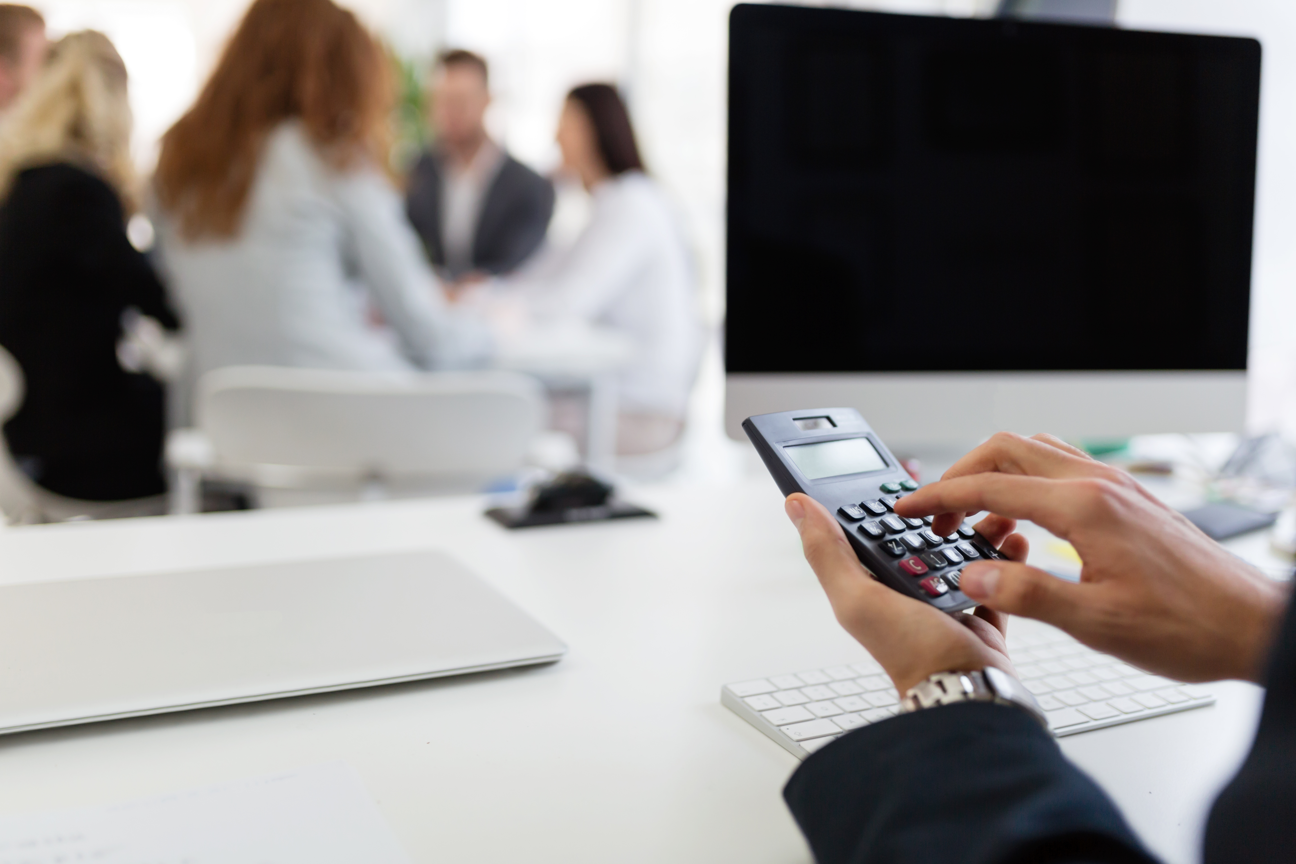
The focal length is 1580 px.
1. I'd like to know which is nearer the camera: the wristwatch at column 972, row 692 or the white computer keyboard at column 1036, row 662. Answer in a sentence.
Of the wristwatch at column 972, row 692 and the white computer keyboard at column 1036, row 662, the one in front from the camera's view is the wristwatch.
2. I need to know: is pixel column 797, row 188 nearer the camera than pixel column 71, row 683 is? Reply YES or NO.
NO
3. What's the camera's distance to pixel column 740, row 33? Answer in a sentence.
The camera is separated from pixel column 740, row 33 by 1080 mm.
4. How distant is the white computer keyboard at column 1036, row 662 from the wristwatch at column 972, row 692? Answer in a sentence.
The direct distance between the wristwatch at column 972, row 692 and the white computer keyboard at column 1036, row 662 works out to 188 mm.
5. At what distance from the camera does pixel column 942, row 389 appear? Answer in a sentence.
Pixel column 942, row 389 lies at roughly 1151 mm from the camera.
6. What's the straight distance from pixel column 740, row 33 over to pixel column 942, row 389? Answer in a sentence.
Going straight from pixel column 740, row 33 to pixel column 942, row 389 covers 293 mm.
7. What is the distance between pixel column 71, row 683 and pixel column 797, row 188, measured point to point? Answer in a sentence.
The estimated distance from pixel column 797, row 188 to pixel column 71, row 683 is 581 mm.
